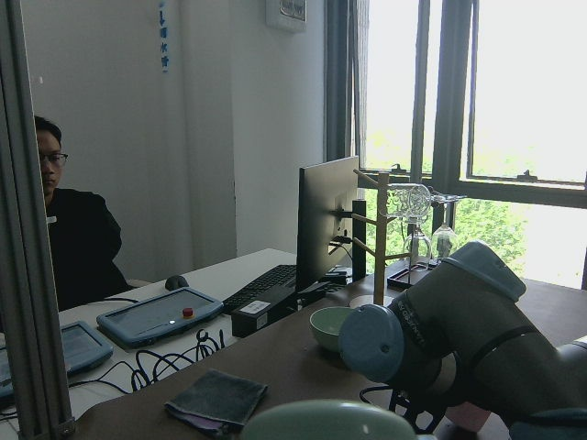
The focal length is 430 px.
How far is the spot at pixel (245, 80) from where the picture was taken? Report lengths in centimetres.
245.8 centimetres
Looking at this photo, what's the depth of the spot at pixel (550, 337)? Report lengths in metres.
0.910 metres
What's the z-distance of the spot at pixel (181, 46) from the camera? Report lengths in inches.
97.6 inches
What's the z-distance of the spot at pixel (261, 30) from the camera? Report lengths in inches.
98.5 inches
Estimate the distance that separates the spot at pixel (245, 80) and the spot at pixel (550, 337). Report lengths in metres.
2.055 metres
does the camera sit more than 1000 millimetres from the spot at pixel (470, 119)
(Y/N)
Y
